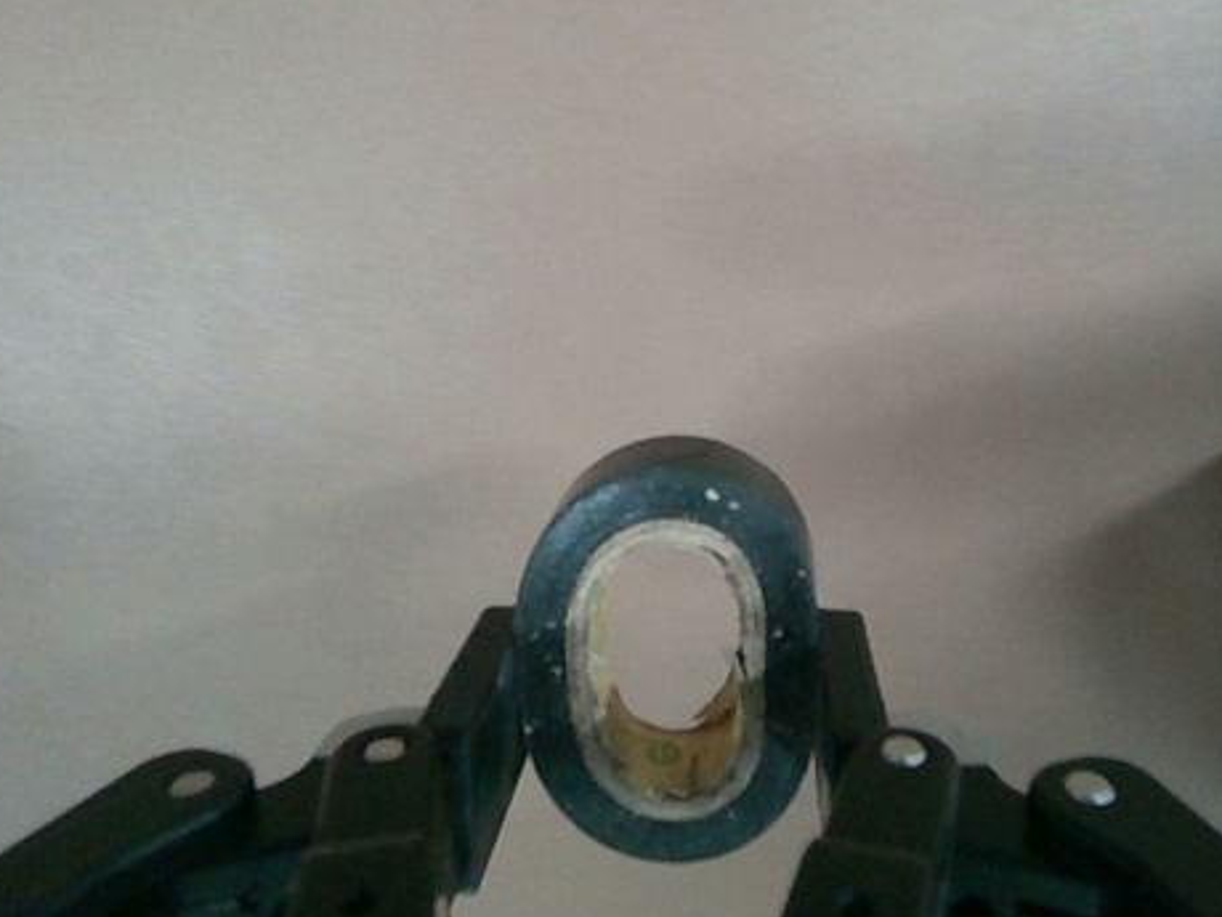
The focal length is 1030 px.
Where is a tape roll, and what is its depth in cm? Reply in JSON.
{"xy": [657, 790], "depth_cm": 14.2}
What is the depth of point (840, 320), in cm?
27.1
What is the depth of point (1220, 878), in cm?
9.4
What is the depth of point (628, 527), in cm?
14.0
